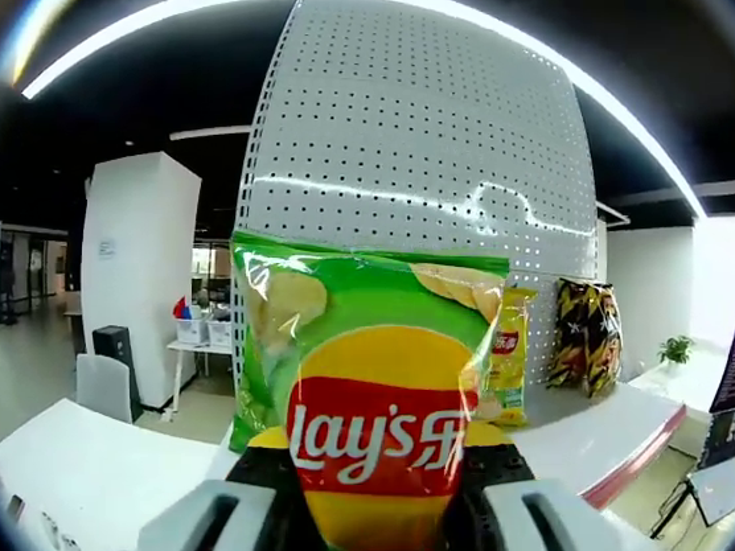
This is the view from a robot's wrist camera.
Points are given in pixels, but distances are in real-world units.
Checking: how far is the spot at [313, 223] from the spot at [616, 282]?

Somewhere around 543 centimetres.

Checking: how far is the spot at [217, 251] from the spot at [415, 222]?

Somewhere around 500 centimetres.

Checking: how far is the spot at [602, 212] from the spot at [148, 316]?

Somewhere around 630 centimetres.

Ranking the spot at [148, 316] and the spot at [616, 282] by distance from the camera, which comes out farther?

The spot at [616, 282] is deeper.

